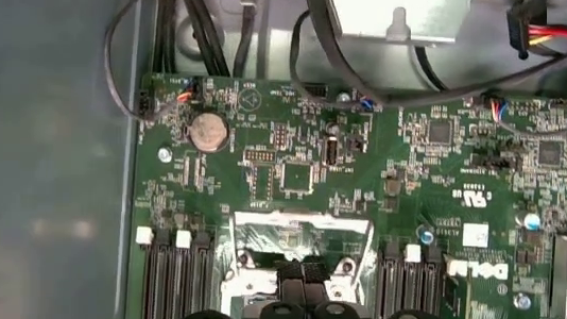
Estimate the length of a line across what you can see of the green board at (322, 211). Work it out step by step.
Physical span ≈ 22.6 cm
Endpoints: (133, 193), (554, 235)
Span in pixels = √((554 - 133)² + (235 - 193)²) = 423 px
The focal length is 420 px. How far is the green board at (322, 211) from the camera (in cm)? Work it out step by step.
Depth = focal length × physical span / span in pixels = 420 × 22.6 / 423 = 22.4 cm
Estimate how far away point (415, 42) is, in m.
0.15
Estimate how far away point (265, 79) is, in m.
0.24
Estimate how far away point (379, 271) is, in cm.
22.0
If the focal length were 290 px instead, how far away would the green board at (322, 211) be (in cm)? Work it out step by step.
Depth = focal length × physical span / span in pixels = 290 × 22.6 / 423 = 15.5 cm
